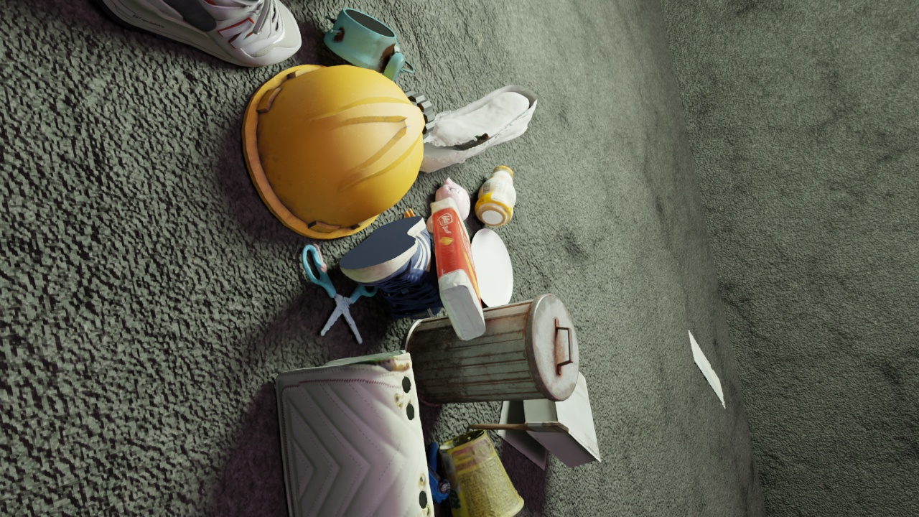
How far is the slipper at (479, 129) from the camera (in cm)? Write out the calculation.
Edge pixels: (424, 149), (537, 102)
Physical span across the line of sight ≈ 18.5 cm
Span in pixels = √((537 − 424)² + (149 − 102)²) = 122 px
Focal length ≈ 660 px
Distance from the camera = focal length × physical span / span in pixels = 660 × 18.5 / 122 = 100.1 cm
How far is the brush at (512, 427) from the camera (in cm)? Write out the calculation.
Edge pixels: (469, 425), (567, 427)
Physical span across the line of sight ≈ 13.8 cm
Span in pixels = √((567 − 469)² + (427 − 425)²) = 98 px
Distance from the camera = focal length × physical span / span in pixels = 660 × 13.8 / 98 = 92.9 cm
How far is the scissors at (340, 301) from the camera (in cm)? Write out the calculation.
Edge pixels: (306, 244), (360, 344)
Physical span across the line of sight ≈ 13.3 cm
Span in pixels = √((360 − 306)² + (344 − 244)²) = 114 px
Distance from the camera = focal length × physical span / span in pixels = 660 × 13.3 / 114 = 77.0 cm
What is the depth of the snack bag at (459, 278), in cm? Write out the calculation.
Edge pixels: (441, 200), (468, 341)
Physical span across the line of sight ≈ 18.0 cm
Span in pixels = √((468 − 441)² + (341 − 200)²) = 144 px
Distance from the camera = focal length × physical span / span in pixels = 660 × 18.0 / 144 = 82.5 cm
